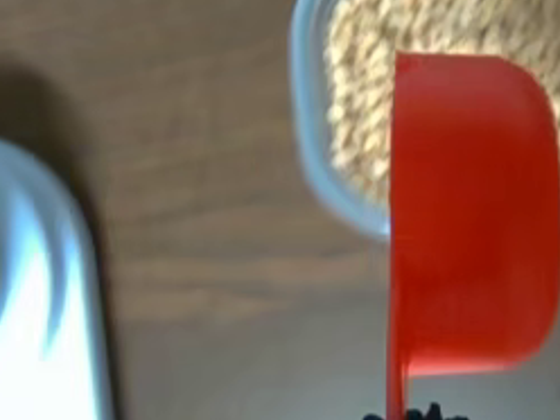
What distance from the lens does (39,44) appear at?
0.408m

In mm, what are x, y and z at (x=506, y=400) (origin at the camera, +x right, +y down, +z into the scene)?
(101, 85, 314)

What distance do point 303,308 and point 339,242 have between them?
0.117 ft

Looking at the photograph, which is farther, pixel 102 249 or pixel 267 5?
pixel 102 249

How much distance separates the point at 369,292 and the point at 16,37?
233mm

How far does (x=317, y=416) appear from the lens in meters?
0.345

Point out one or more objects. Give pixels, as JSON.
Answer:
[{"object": "red scoop", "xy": [475, 213]}]

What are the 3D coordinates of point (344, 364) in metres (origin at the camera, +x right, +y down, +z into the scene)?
(0.031, 0.072, 0.341)

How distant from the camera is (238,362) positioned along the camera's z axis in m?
0.360

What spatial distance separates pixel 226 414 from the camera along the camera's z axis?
36.1 centimetres

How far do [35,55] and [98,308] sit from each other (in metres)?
0.139

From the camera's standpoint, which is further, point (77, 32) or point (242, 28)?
point (77, 32)

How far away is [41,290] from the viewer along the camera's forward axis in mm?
356

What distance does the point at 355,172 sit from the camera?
277 mm

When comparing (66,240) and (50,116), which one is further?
(50,116)

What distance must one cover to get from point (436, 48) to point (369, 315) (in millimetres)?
127

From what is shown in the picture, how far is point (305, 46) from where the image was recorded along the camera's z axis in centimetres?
27.9

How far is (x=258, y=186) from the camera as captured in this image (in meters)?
0.361
